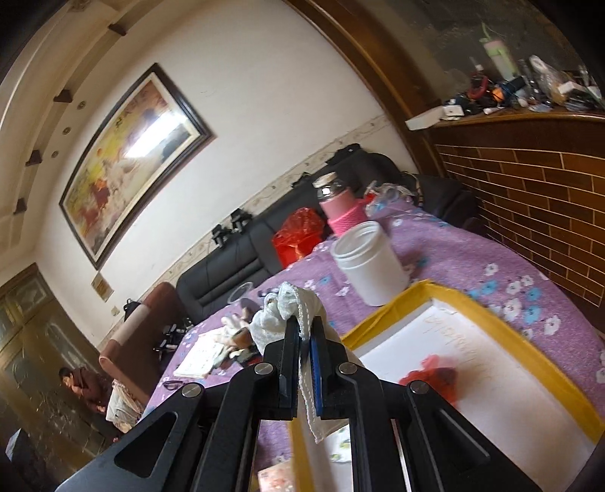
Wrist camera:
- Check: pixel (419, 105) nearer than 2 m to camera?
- yep
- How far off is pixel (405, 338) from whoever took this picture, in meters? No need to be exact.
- Roughly 0.26 m.
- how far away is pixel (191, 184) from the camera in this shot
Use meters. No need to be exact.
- 1.59 m, roughly.
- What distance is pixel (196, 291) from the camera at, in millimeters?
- Around 1640 mm.
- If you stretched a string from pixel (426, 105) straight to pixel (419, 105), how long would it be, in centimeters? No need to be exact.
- My estimate is 4 cm.
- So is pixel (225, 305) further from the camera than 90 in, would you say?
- nope
